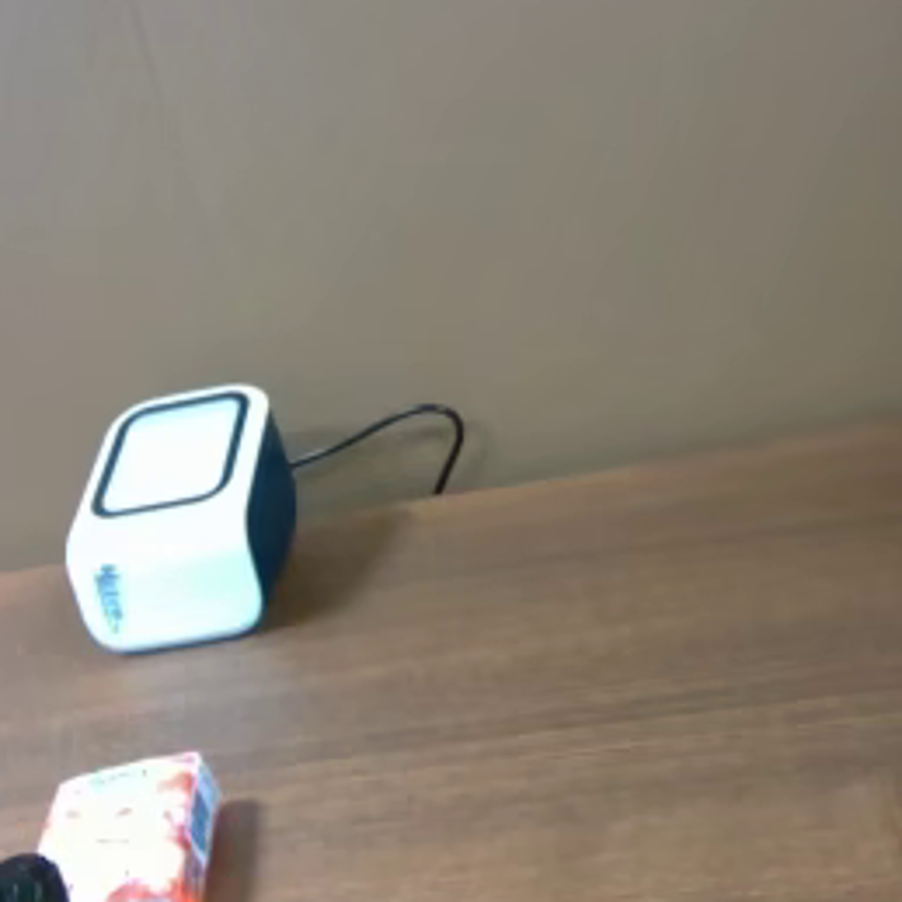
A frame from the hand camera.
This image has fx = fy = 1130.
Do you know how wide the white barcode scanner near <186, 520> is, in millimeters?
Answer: about 107 mm
